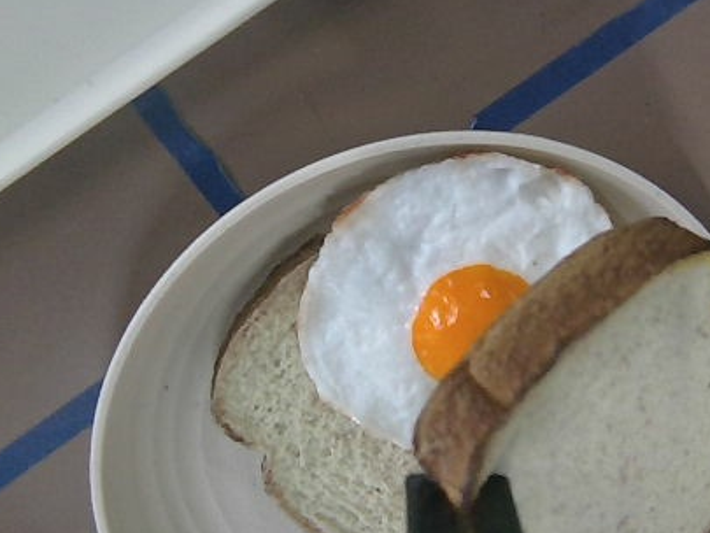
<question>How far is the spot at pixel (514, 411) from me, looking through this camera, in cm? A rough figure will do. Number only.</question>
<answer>15</answer>
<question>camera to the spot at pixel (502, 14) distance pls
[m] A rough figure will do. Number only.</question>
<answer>0.22</answer>
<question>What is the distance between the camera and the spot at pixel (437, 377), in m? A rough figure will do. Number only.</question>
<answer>0.22</answer>
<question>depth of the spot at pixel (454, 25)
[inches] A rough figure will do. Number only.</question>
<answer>9</answer>
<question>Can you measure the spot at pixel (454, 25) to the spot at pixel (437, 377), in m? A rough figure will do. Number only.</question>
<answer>0.10</answer>
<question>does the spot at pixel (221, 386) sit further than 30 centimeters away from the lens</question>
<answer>no</answer>
